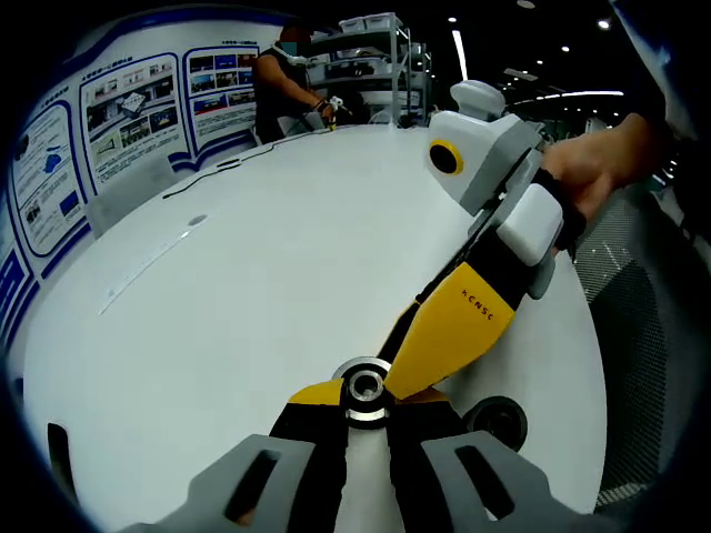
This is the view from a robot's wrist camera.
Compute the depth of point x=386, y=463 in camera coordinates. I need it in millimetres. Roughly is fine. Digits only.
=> 101
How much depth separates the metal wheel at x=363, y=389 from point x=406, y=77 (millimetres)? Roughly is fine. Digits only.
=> 1985
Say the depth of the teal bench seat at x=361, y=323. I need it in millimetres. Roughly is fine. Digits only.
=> not in view
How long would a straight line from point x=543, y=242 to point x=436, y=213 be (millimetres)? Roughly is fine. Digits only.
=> 263
